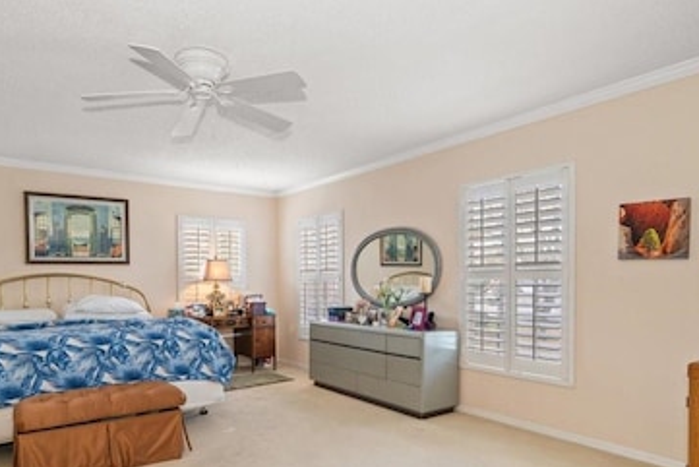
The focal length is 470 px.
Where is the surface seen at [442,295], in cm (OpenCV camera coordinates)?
(91, 67, 484)

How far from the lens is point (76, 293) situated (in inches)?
212

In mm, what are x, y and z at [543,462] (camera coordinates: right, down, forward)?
(1352, 1644, 3325)

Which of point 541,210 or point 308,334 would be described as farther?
point 308,334

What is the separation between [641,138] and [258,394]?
418 centimetres

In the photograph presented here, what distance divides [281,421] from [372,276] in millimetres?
2140

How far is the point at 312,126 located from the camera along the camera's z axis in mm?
4399

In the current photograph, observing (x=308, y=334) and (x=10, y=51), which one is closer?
(x=10, y=51)

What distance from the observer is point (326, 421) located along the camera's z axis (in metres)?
4.10

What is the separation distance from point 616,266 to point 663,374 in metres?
0.81

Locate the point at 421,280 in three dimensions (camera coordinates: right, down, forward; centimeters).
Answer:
(71, 52, 500)

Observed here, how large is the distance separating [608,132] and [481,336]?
193 cm

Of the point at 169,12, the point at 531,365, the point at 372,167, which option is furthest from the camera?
the point at 372,167

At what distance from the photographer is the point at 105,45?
9.14 feet

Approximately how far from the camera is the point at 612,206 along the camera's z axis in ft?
12.3

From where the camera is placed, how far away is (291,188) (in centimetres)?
707

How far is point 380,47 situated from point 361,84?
1.77 ft

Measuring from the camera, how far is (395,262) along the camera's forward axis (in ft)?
17.4

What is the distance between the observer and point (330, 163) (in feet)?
18.9

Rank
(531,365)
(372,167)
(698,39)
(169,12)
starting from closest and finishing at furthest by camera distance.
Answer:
(169,12) < (698,39) < (531,365) < (372,167)

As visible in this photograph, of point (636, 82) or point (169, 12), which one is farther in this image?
point (636, 82)

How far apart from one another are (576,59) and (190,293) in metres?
5.18

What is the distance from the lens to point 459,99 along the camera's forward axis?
3.93 meters
